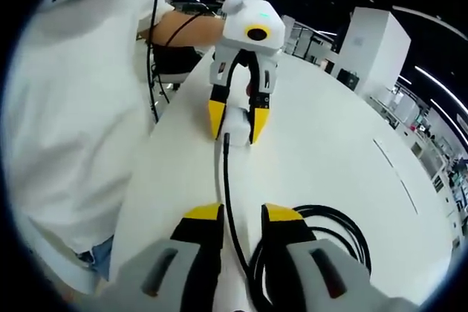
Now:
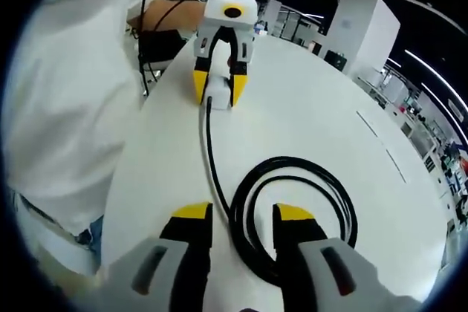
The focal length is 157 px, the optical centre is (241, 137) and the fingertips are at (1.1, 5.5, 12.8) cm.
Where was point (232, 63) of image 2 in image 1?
[253, 93]
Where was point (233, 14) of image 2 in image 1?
[257, 36]
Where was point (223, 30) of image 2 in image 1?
[244, 53]
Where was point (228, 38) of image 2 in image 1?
[246, 60]
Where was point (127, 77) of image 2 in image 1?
[134, 102]
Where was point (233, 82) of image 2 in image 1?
[254, 117]
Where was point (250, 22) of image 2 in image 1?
[275, 47]
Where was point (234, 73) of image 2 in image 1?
[255, 106]
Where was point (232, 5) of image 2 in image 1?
[256, 26]
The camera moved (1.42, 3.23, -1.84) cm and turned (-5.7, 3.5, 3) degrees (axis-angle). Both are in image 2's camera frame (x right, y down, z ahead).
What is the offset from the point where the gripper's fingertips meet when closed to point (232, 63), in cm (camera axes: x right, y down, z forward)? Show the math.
Match in image 1: (253, 93)
Lens distortion: too large to triangulate
Depth ~ 22.9 cm
Right of the camera ~ -1.4 cm
Down from the camera ~ -11.7 cm
From the fingertips = (right, down, depth) - fingertips = (-1.4, -11.7, 22.9) - (1.1, 5.5, 12.8) = (-2.5, -17.2, 10.1) cm
Between the fingers? no
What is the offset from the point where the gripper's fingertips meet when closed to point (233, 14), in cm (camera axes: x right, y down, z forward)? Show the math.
Match in image 1: (257, 36)
Lens distortion: too large to triangulate
Depth ~ 17.0 cm
Right of the camera ~ -1.2 cm
Down from the camera ~ -17.2 cm
From the fingertips = (right, down, depth) - fingertips = (-1.2, -17.2, 17.0) - (1.1, 5.5, 12.8) = (-2.3, -22.7, 4.2) cm
Between the fingers? no
